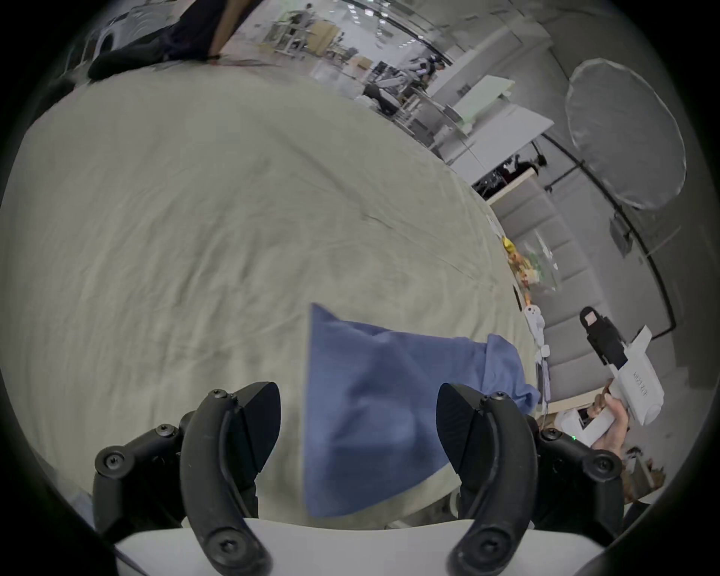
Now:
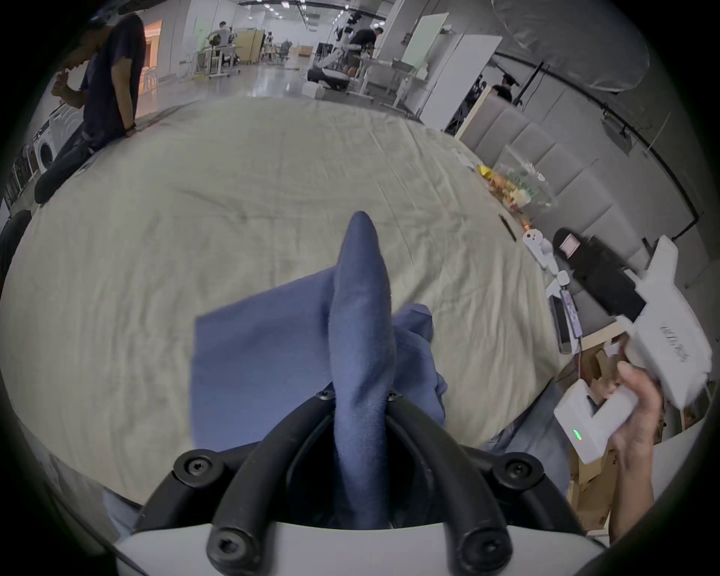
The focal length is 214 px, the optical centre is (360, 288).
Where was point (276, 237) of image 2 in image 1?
[393, 248]
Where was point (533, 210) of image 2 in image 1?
[538, 289]
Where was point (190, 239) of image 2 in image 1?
[312, 207]
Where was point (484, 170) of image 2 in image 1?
[507, 242]
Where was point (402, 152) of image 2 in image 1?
[458, 206]
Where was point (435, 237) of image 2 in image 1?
[481, 292]
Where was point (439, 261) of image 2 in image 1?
[483, 312]
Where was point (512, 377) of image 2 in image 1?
hidden
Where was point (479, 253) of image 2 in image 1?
[502, 313]
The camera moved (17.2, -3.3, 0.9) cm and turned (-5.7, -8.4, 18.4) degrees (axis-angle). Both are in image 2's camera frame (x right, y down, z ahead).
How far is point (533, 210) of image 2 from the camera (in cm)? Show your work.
In image 1: (538, 289)
Lens distortion: too large to triangulate
Estimated depth ≈ 52.0 cm
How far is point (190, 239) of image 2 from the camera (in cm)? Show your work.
In image 1: (312, 207)
Lens distortion: too large to triangulate
Estimated depth ≈ 22.0 cm
